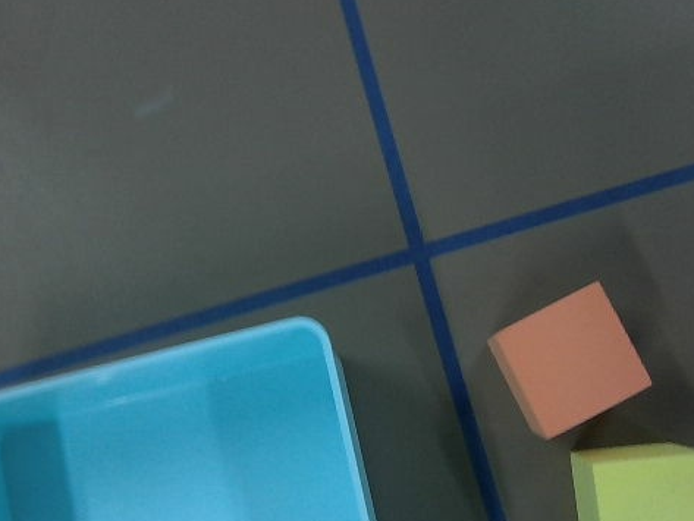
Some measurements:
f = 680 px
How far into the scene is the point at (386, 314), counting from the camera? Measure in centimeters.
Around 43.0 cm.

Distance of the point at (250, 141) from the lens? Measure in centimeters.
Around 45.9 cm.

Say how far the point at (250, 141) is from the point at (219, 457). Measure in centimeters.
Around 20.4 cm.

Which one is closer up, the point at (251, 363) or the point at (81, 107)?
The point at (251, 363).

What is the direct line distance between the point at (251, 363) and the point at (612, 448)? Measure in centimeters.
Around 22.4 cm.

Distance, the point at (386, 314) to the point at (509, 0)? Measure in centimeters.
Around 22.3 cm.

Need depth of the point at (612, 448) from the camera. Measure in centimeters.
Around 39.8 cm.

